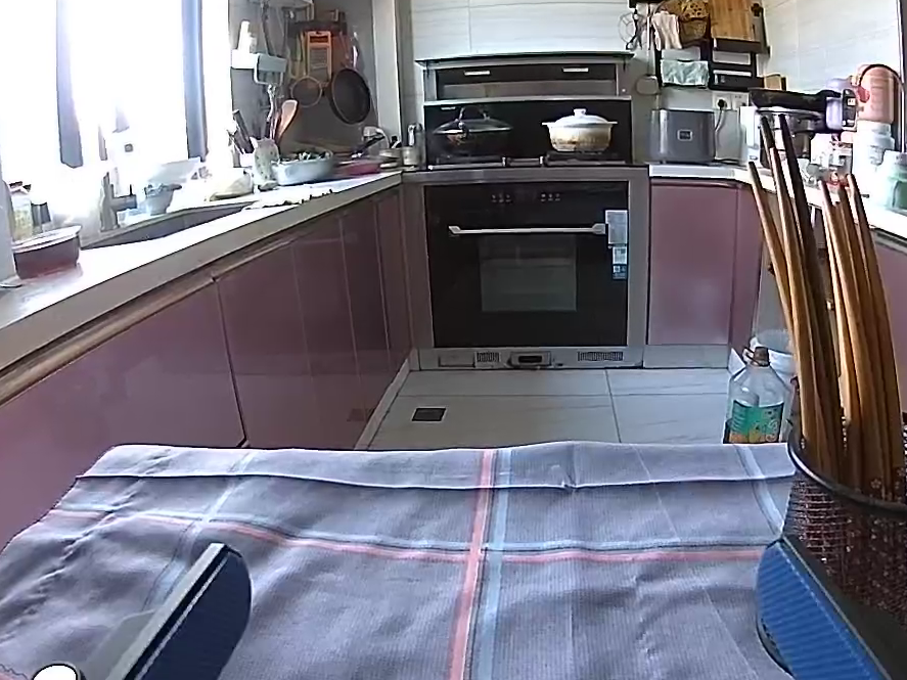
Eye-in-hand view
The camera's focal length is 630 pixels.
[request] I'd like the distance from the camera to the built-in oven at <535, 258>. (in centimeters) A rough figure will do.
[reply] 234
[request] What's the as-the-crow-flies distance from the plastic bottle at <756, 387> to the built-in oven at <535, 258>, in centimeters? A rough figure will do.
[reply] 100
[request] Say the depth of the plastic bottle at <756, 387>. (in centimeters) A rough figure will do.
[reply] 169
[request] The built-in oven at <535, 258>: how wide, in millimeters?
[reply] 842
